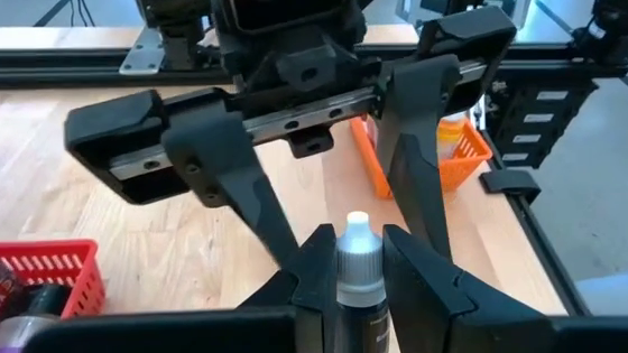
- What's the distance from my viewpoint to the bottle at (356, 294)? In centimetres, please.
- Maybe 10.2 centimetres.
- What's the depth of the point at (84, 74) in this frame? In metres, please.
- 0.485 metres, roughly.
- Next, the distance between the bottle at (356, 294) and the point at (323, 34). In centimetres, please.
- About 10.2 centimetres.
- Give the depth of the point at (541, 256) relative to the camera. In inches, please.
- 12.7 inches, roughly.
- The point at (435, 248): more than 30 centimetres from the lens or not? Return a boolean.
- false
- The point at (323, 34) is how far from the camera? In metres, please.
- Its depth is about 0.147 metres.
